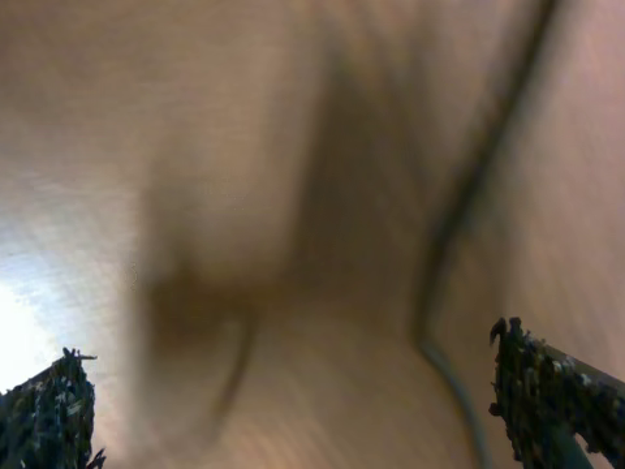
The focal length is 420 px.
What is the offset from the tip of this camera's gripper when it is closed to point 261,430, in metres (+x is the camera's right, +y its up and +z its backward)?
(-0.011, -0.038, -0.059)

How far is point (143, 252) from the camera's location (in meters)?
0.13

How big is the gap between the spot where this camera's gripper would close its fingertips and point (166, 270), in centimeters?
6.4

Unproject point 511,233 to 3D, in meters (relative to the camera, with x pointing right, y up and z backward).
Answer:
(0.088, 0.000, -0.195)

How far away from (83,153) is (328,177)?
84mm

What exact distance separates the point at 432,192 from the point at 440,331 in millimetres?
59

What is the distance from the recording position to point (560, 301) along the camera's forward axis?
0.688 feet

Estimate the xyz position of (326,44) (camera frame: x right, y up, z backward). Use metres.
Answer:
(0.005, 0.070, -0.156)

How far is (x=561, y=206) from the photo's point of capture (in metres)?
0.21

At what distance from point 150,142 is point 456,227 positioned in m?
0.13

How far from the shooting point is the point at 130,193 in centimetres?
13.2

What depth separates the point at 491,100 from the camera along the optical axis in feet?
0.61

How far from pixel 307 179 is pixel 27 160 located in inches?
3.58

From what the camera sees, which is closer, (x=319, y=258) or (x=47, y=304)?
(x=47, y=304)

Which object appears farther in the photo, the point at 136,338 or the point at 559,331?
the point at 559,331

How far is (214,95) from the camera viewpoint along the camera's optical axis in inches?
5.54

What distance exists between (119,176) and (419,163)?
11.4cm

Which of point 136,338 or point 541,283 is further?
point 541,283

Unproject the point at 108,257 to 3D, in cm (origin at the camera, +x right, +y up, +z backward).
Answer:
(-6.5, -0.7, -13.0)

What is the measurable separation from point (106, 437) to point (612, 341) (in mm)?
239

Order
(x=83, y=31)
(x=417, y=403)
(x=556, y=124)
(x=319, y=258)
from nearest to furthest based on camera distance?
(x=83, y=31), (x=319, y=258), (x=417, y=403), (x=556, y=124)

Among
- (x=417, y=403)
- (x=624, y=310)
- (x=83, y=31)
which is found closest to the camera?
(x=83, y=31)

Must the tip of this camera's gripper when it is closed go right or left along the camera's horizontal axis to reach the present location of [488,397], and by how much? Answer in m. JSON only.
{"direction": "right", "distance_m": 0.044}

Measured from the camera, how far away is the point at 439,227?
180 millimetres

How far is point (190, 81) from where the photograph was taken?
5.41 inches

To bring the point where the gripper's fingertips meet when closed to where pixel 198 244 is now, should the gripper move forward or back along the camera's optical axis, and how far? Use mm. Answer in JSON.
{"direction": "forward", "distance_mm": 47}

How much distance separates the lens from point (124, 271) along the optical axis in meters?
0.13
